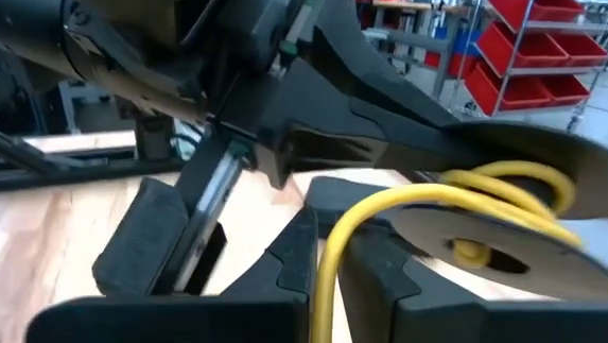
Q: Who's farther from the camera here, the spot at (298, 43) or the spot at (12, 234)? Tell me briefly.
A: The spot at (12, 234), by depth.
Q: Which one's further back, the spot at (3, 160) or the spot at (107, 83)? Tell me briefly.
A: I think the spot at (3, 160).
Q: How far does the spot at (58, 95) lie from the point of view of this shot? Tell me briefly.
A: The spot at (58, 95) sits about 200 cm away.
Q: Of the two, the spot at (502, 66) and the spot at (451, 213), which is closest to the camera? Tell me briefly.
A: the spot at (451, 213)
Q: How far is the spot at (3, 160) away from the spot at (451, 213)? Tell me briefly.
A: Estimated: 57 cm.
